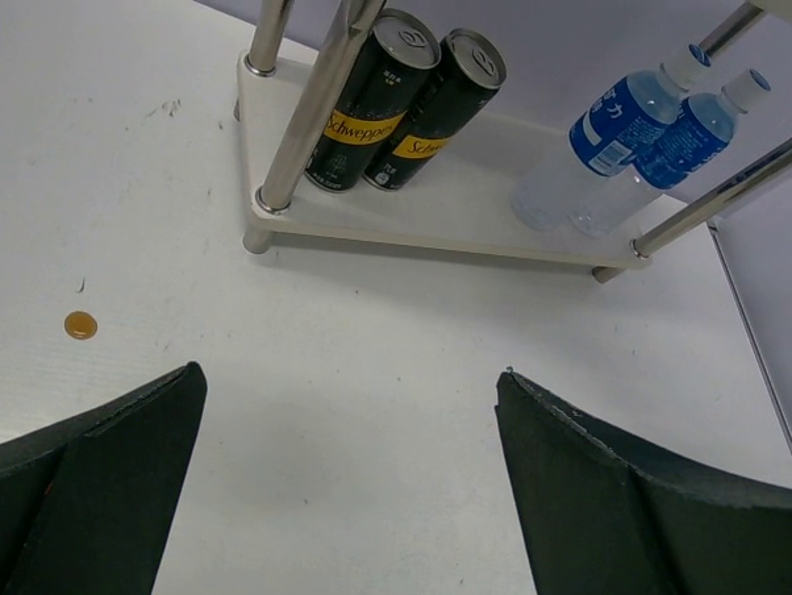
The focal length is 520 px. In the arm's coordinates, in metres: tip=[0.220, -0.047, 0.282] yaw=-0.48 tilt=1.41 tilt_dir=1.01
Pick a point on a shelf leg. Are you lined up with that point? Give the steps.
Shelf leg: pixel (354, 19)
Where the gripper would land if lowered straight down: (199, 511)
Gap right in the image ≈ 0.006 m
Gap up in the image ≈ 0.223 m
Image right, in the arm's axes = (cos(yaw), sin(yaw)) = (cos(-0.48), sin(-0.48)) = (0.887, -0.462)
Image up, in the arm's axes = (-sin(yaw), cos(yaw)) = (0.462, 0.887)
Move = gap right × image right + gap up × image up = 0.006 × (0.887, -0.462) + 0.223 × (0.462, 0.887) = (0.108, 0.195) m
Target = tip + move = (0.220, -0.047) + (0.108, 0.195) = (0.328, 0.148) m
Distance to move = √(0.108² + 0.195²) = 0.223 m
Lined up (within 0.02 m)? 0.223 ≥ 0.02, so no
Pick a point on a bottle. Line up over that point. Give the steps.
Bottle: pixel (621, 125)
Where the gripper would land if lowered straight down: (199, 511)
Gap right in the image ≈ 0.271 m
Gap up in the image ≈ 0.308 m
Image right, in the arm's axes = (cos(yaw), sin(yaw)) = (cos(-0.48), sin(-0.48)) = (0.887, -0.462)
Image up, in the arm's axes = (-sin(yaw), cos(yaw)) = (0.462, 0.887)
Move = gap right × image right + gap up × image up = 0.271 × (0.887, -0.462) + 0.308 × (0.462, 0.887) = (0.383, 0.148) m
Target = tip + move = (0.220, -0.047) + (0.383, 0.148) = (0.603, 0.101) m
Distance to move = √(0.383² + 0.148²) = 0.411 m
Lined up already (within 0.02 m)? 0.411 ≥ 0.02, so no
